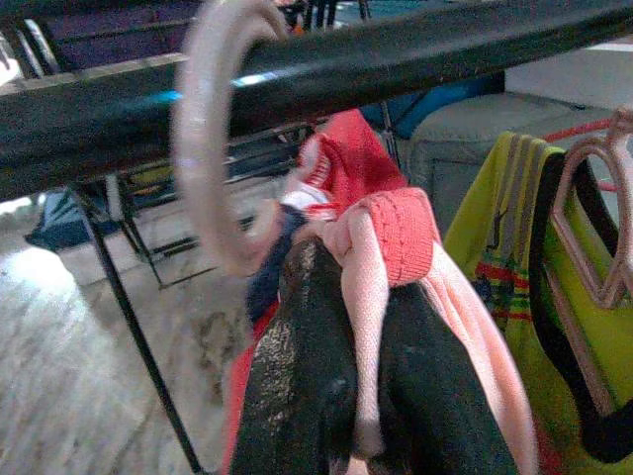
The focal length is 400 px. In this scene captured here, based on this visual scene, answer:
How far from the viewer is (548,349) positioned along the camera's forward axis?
0.248 meters

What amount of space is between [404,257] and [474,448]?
0.093 feet

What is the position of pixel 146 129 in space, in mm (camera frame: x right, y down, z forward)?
(-35, -22, 81)

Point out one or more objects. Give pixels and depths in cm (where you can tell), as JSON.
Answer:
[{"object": "pink garment", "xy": [395, 227], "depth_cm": 6.7}, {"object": "pale pink hanger hook", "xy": [213, 130]}]

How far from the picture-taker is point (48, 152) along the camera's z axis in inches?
3.21

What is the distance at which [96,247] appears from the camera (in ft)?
1.877

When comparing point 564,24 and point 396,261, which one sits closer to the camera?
point 396,261

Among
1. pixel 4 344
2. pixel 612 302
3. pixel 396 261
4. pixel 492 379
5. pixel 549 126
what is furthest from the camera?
pixel 4 344

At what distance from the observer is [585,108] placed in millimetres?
660

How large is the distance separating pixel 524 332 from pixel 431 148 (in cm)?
51.6

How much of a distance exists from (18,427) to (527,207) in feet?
3.240

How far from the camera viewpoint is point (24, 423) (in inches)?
31.35

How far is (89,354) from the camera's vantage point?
0.911 meters

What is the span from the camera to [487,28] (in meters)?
0.110

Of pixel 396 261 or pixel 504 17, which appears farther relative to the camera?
pixel 504 17

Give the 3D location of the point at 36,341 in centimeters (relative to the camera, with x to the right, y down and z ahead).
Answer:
(-67.6, 24.6, 94.5)

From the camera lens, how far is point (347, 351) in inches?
2.40

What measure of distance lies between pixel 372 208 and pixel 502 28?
0.080 meters
